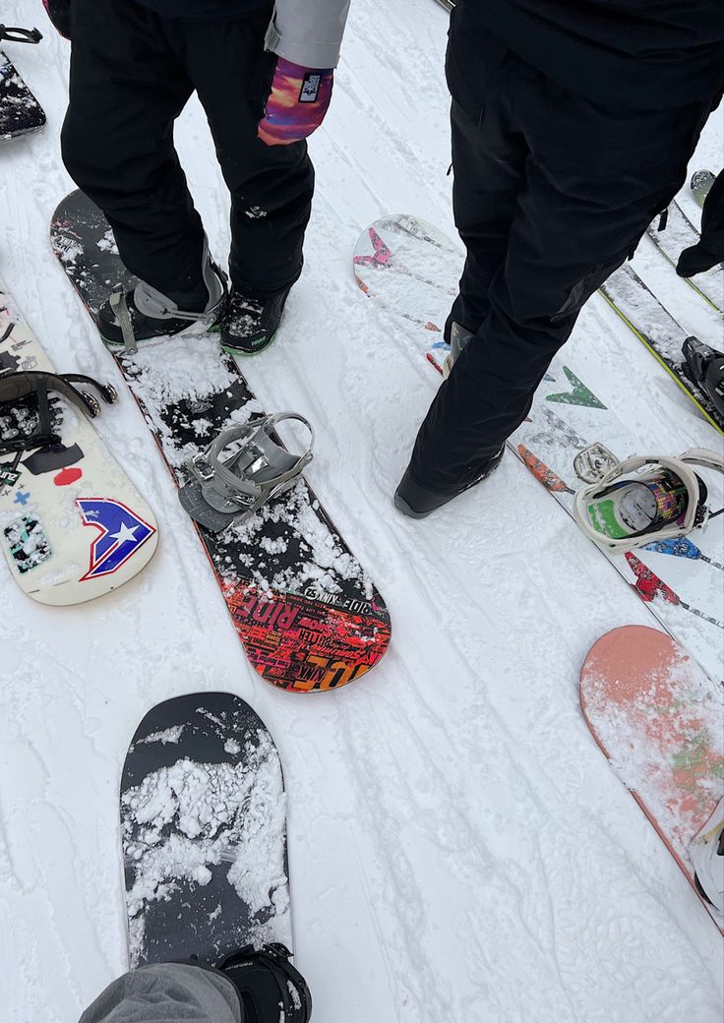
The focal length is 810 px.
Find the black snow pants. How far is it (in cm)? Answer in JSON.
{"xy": [534, 234], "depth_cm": 133.1}
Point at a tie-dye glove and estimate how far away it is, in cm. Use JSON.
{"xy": [295, 103], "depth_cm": 142.7}
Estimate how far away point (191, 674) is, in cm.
178.2
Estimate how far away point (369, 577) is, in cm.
192.3
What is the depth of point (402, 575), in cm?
195.0
